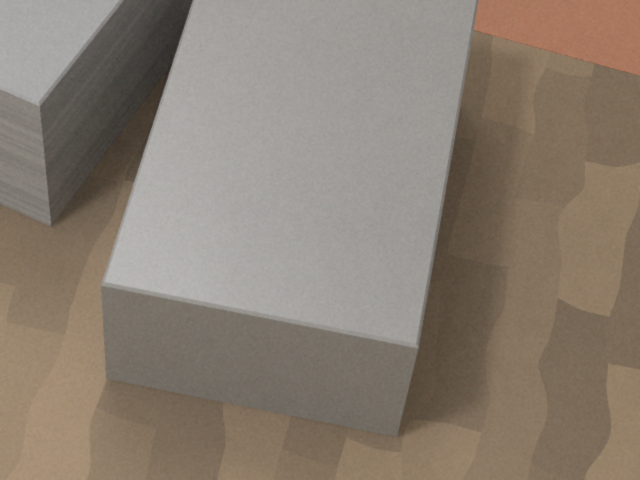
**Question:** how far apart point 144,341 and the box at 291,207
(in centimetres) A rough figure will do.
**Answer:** 5 centimeters

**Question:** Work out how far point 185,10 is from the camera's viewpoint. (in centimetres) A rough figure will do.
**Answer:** 53 centimeters

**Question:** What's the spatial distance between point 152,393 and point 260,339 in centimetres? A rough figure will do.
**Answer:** 5 centimeters

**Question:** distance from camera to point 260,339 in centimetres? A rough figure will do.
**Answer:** 43 centimeters

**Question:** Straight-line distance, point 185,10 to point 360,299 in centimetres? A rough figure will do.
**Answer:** 15 centimeters

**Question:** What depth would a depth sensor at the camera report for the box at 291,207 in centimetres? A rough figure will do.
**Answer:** 44 centimeters

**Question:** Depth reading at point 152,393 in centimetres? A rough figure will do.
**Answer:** 46 centimeters

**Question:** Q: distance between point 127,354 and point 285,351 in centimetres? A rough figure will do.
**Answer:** 5 centimeters

